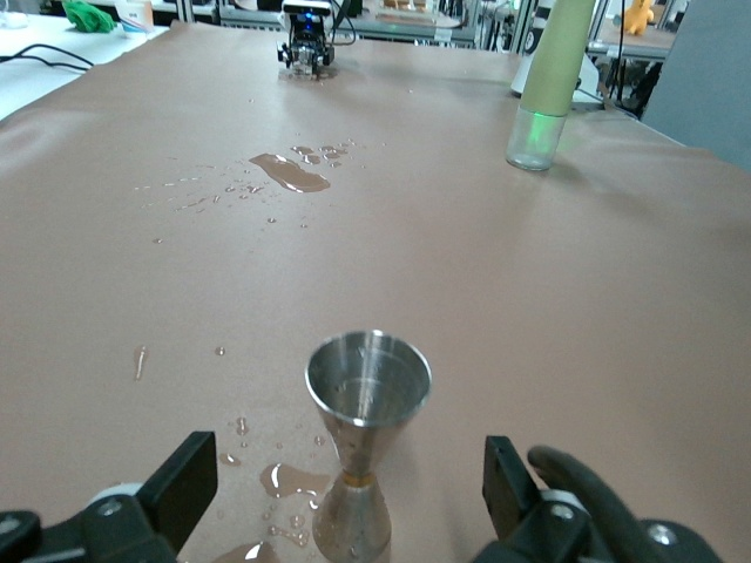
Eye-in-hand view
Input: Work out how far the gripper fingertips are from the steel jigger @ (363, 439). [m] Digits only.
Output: 0.008
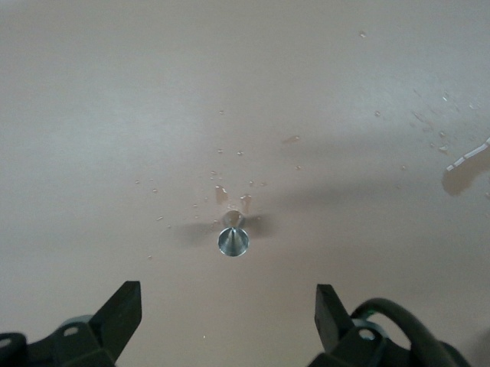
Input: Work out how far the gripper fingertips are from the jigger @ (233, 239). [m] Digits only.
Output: 0.297
